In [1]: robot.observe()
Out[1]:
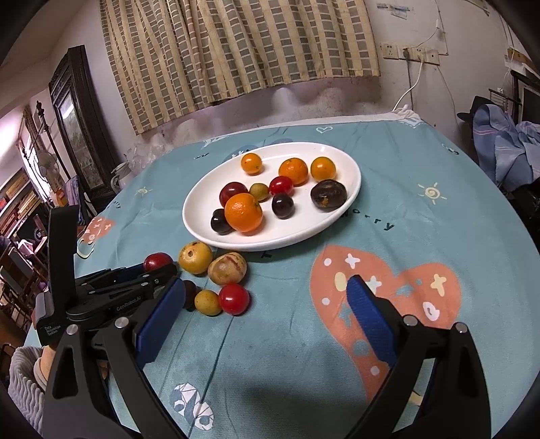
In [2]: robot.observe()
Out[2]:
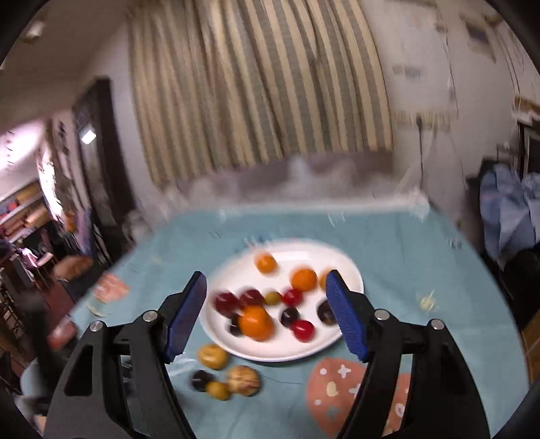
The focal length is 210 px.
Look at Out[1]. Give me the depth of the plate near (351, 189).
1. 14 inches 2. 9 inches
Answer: 2
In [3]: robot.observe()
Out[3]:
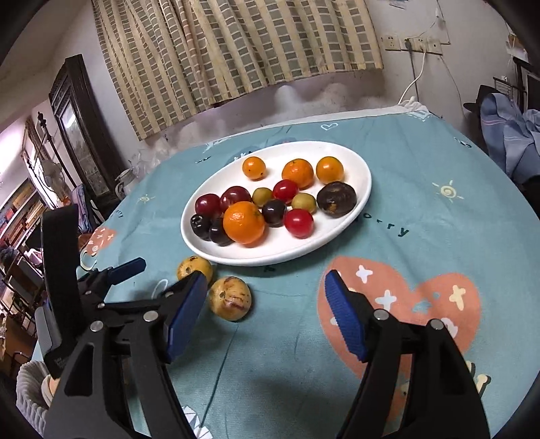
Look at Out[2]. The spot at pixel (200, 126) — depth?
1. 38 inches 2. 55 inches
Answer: 1
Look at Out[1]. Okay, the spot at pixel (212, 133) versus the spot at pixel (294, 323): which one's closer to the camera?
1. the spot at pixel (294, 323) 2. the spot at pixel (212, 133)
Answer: 1
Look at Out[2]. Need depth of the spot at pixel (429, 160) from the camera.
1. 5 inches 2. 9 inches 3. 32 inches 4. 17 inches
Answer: 3
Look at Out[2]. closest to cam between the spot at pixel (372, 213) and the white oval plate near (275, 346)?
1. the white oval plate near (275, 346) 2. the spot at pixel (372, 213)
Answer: 1
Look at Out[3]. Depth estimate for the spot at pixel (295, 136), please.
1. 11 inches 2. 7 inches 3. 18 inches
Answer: 3
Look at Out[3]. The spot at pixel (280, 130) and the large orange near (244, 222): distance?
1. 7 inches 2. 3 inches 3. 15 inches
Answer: 3
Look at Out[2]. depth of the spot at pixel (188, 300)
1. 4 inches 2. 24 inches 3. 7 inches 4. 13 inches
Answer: 1
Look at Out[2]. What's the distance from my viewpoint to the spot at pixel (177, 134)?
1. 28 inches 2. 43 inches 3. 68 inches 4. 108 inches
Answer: 2
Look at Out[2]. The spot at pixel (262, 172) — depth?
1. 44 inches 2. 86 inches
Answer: 1
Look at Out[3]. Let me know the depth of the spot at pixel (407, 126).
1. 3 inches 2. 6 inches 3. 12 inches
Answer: 3
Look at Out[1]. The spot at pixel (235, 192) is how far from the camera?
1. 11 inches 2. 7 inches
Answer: 1
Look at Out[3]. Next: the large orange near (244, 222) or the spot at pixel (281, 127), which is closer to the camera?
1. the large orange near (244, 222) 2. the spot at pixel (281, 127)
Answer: 1
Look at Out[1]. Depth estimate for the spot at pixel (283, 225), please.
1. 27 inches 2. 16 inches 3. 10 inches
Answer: 3
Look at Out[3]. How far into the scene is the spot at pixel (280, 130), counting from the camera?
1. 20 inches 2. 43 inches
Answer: 1
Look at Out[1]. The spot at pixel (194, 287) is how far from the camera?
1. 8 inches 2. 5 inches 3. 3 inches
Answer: 1
